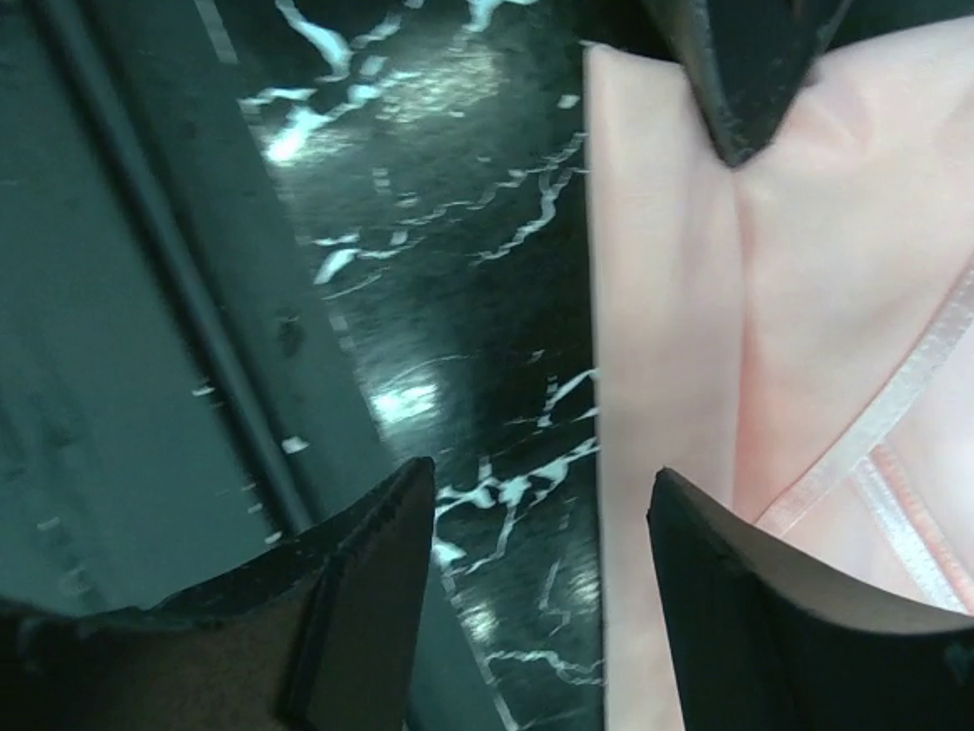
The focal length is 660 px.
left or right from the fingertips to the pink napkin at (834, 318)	Right
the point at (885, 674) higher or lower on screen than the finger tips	Lower
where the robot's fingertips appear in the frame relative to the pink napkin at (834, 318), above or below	Below
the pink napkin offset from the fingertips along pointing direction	4.3 cm
